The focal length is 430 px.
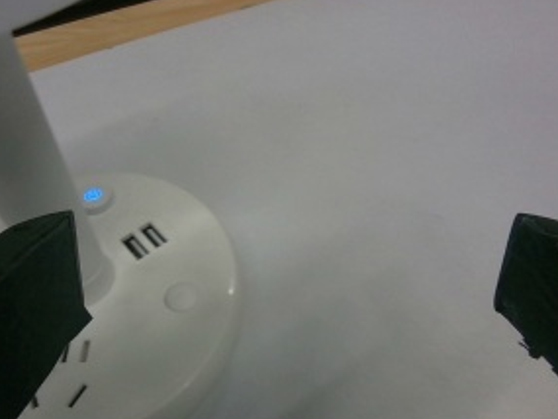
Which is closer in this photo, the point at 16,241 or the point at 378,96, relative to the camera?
the point at 16,241

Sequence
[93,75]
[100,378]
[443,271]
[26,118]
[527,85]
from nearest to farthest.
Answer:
[26,118], [100,378], [443,271], [93,75], [527,85]

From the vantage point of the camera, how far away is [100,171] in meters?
0.230

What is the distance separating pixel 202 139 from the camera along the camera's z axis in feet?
0.829

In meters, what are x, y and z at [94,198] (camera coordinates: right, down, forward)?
(-0.079, -0.005, 0.177)

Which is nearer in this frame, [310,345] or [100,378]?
[100,378]

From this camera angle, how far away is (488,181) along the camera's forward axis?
24.7 centimetres

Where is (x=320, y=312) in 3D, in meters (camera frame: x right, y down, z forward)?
(0.018, 0.045, 0.187)

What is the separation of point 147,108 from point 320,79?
121 mm

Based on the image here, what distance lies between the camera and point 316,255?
0.674 ft

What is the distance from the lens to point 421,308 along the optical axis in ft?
0.630

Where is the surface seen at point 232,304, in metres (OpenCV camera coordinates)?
(-0.017, 0.035, 0.155)

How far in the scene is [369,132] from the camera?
0.877ft

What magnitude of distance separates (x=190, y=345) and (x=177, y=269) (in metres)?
0.031

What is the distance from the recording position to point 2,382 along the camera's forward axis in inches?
2.47

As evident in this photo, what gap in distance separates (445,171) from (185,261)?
0.163m

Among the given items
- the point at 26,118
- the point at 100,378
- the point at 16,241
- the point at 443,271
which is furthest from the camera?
the point at 443,271

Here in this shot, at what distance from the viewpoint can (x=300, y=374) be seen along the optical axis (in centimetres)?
16.8

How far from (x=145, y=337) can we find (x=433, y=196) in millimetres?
167

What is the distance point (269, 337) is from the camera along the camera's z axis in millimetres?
177

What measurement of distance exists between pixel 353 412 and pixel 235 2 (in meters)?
0.341

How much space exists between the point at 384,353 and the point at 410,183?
0.335ft
